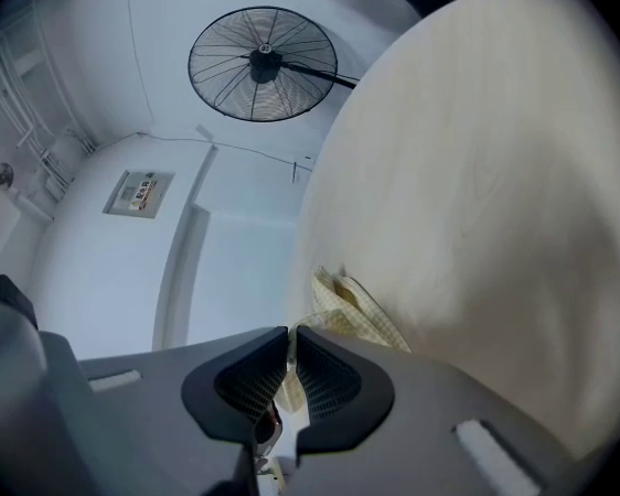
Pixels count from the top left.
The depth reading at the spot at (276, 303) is one hundred eight centimetres.
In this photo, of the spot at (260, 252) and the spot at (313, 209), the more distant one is the spot at (260, 252).
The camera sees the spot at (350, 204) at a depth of twenty-eight centimetres.
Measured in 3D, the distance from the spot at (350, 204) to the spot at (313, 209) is twenty-one centimetres.
